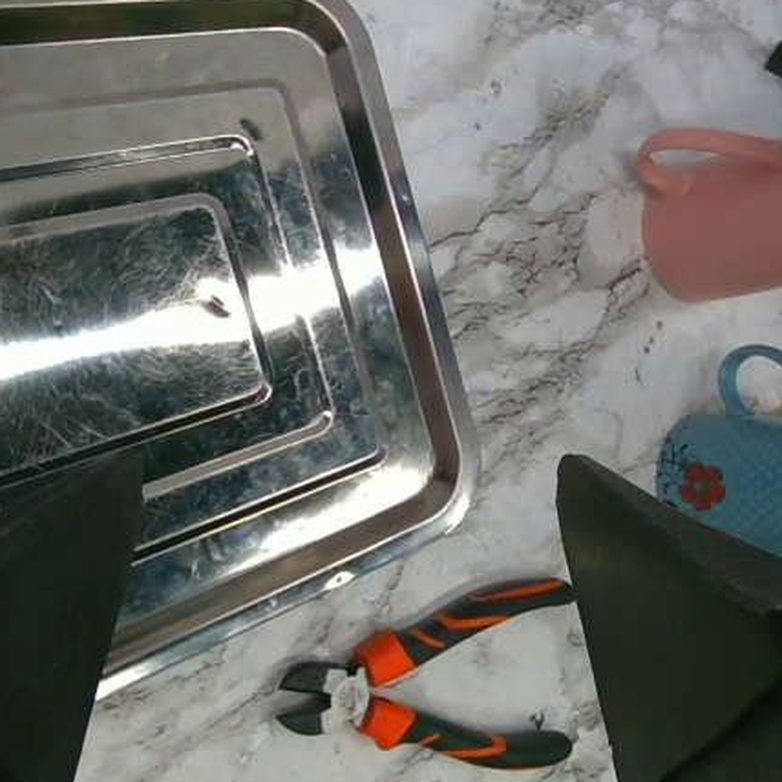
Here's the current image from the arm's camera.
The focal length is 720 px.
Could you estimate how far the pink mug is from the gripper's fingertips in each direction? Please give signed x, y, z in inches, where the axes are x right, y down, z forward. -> (8.0, -4.0, 8.2)
